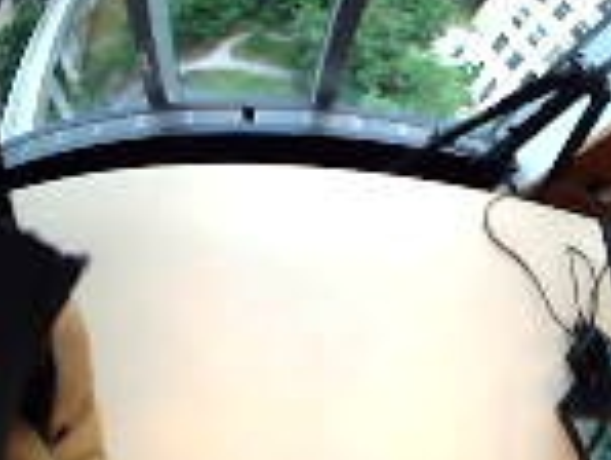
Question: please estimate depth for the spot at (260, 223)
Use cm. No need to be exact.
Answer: Roughly 31 cm.

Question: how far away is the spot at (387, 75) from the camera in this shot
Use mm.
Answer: Estimated at 961 mm.

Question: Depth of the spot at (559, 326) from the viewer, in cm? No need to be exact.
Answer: Somewhere near 28 cm.

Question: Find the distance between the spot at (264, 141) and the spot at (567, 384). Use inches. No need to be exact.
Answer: Approximately 40 in.

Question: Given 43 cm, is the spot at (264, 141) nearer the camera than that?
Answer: no

